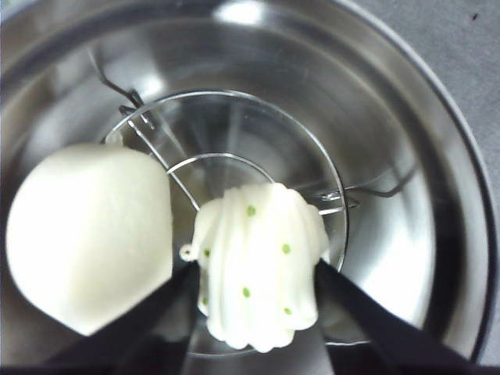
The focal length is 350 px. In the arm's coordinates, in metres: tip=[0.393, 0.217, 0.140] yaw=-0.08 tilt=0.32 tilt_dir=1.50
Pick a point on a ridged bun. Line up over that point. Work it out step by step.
Ridged bun: at (262, 266)
Going straight down, the gripper lands at: (259, 271)
Gap right in the image: about 0.001 m
Gap up in the image: about 0.005 m
Image right, in the arm's axes = (cos(yaw), sin(yaw)) = (cos(-0.08), sin(-0.08)) = (0.997, -0.080)
Image up, in the arm's axes = (-sin(yaw), cos(yaw)) = (0.080, 0.997)
Move = gap right * image right + gap up * image up = 0.001 * (0.997, -0.080) + 0.005 * (0.080, 0.997) = (0.001, 0.005) m
Goal = tip + move = (0.393, 0.217) + (0.001, 0.005) = (0.394, 0.222) m
Distance to move = sqrt(0.001^2 + 0.005^2) = 0.005 m
Already lined up (within 0.02 m)? 0.005 < 0.02, so yes
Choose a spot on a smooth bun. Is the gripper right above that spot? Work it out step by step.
Smooth bun: at (87, 234)
Going straight down, the gripper lands at: (259, 271)
Gap right in the image: about -0.052 m
Gap up in the image: about 0.015 m
Image right, in the arm's axes = (cos(yaw), sin(yaw)) = (cos(-0.08), sin(-0.08)) = (0.997, -0.080)
Image up, in the arm's axes = (-sin(yaw), cos(yaw)) = (0.080, 0.997)
Move = gap right * image right + gap up * image up = -0.052 * (0.997, -0.080) + 0.015 * (0.080, 0.997) = (-0.051, 0.019) m
Goal = tip + move = (0.393, 0.217) + (-0.051, 0.019) = (0.342, 0.236) m
Distance to move = sqrt((-0.051)^2 + 0.019^2) = 0.054 m
Lined up (within 0.02 m)? 0.054 >= 0.02, so no
